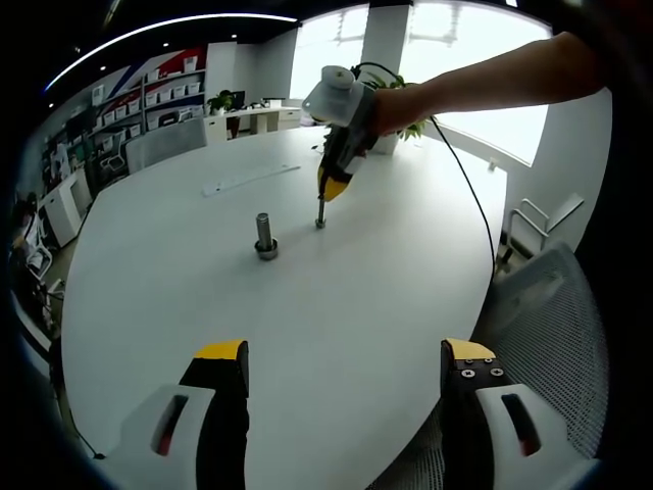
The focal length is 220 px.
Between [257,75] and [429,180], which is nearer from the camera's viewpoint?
[429,180]

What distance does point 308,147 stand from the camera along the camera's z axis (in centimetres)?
81.0

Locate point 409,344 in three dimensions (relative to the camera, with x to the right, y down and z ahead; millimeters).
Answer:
(82, 110, 223)

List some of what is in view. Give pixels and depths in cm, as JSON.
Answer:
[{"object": "small upright bolt", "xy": [319, 217], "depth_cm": 36.8}, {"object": "large upright bolt", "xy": [265, 237], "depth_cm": 28.6}]

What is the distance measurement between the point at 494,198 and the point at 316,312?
819mm

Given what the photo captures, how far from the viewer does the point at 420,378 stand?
0.191m

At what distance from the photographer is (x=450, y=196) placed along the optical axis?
585 mm

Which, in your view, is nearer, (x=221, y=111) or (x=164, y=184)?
(x=164, y=184)

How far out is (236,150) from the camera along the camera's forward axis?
0.743 meters

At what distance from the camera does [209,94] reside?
132.29 inches

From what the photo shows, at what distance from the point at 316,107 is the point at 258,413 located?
33.0 centimetres

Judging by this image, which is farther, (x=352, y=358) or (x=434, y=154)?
(x=434, y=154)

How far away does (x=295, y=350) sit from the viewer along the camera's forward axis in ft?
0.679

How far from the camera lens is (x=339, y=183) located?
0.299 m

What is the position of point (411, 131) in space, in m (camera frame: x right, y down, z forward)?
(0.317, -0.514, 0.797)

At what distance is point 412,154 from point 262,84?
5130mm

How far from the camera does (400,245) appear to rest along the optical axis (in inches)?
14.32

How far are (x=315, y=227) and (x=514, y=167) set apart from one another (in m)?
2.447
